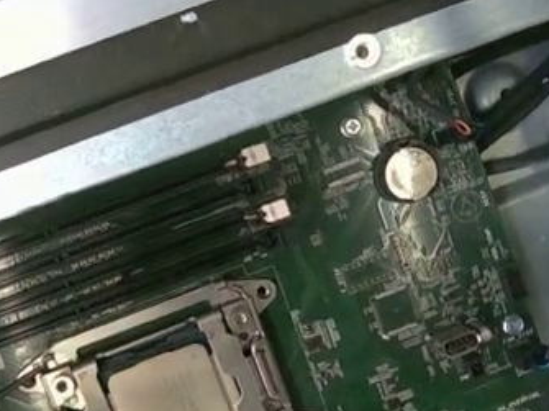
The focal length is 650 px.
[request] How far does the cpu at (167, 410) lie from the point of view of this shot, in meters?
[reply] 0.24 m from the camera.
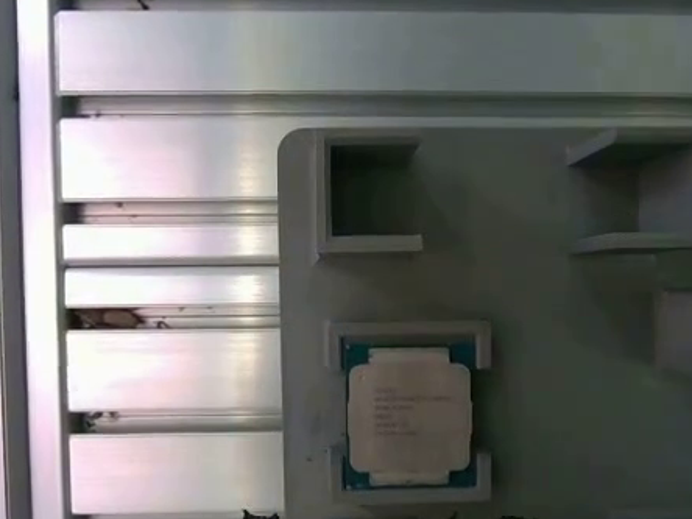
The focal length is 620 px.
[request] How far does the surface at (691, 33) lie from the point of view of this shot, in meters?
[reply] 0.24 m from the camera.
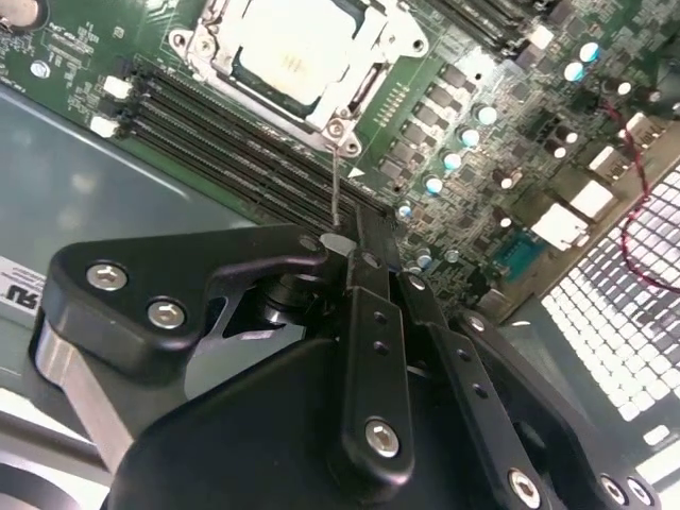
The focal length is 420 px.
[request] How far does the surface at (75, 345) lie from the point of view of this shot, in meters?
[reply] 0.07 m from the camera.
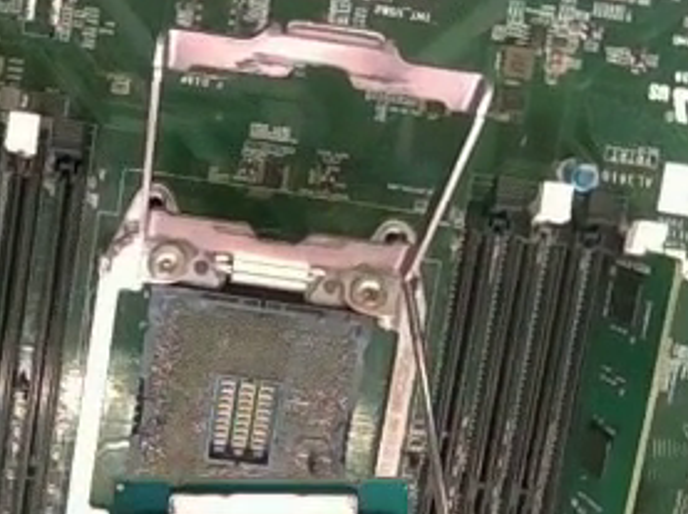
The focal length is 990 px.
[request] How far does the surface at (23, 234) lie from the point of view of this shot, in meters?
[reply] 0.22 m from the camera.
